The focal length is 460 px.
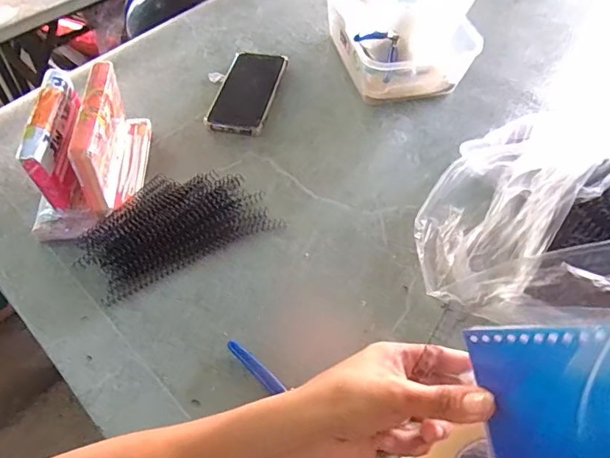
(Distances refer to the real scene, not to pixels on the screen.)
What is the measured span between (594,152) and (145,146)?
51.5cm

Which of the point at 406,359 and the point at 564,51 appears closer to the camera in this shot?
the point at 406,359

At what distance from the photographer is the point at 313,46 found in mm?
781

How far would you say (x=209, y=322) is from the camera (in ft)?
1.49

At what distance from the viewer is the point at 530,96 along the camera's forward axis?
27.80 inches

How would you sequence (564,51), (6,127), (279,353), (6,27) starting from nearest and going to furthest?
1. (279,353)
2. (6,127)
3. (564,51)
4. (6,27)

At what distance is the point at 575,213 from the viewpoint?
1.641ft

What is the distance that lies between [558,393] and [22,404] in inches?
56.34

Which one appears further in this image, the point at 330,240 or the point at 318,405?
the point at 330,240

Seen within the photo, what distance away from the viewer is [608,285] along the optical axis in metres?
0.44

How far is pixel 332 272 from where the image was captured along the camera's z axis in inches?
19.57

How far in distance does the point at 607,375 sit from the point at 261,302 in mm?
303

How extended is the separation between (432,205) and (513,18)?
47.8 centimetres

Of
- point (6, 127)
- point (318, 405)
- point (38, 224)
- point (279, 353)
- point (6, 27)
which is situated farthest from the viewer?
point (6, 27)

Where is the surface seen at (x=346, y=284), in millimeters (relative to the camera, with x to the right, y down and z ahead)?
(42, 59, 488)

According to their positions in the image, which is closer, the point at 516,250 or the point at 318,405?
the point at 318,405

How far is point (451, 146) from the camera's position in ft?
2.05

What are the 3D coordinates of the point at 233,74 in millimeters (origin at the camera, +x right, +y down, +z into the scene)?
(-113, -237, 715)

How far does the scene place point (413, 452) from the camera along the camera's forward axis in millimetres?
281

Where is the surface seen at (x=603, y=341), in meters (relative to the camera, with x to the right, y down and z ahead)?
(0.137, 0.054, 0.233)

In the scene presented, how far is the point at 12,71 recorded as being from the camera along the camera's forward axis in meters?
1.56

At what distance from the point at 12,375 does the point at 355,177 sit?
1282 mm

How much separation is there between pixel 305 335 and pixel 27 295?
30.8 cm
